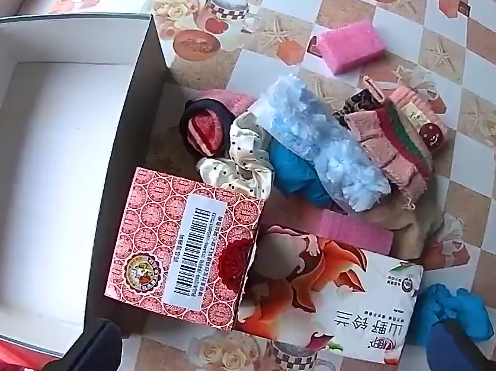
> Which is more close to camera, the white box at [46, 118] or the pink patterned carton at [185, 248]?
The pink patterned carton
